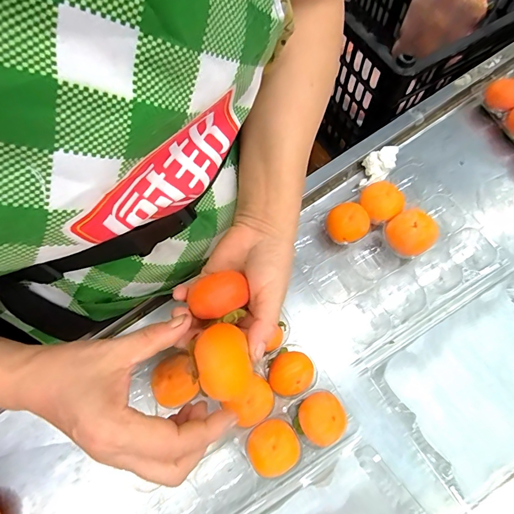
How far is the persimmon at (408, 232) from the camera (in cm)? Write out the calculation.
Opposite edges: (391, 248), (432, 217)
True size: about 6.1 cm
Size in pixels = sqrt((432 - 391)^2 + (248 - 217)^2) = 51 px
Focal length: about 360 px
Distance = focal length * true size / size in pixels = 360 * 6.1 / 51 = 43.1 cm
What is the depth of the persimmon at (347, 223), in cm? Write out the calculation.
Opposite edges: (325, 223), (370, 223)
True size: about 5.7 cm
Size in pixels = 370 - 325 = 45 px
Distance = focal length * true size / size in pixels = 360 * 5.7 / 45 = 45.6 cm
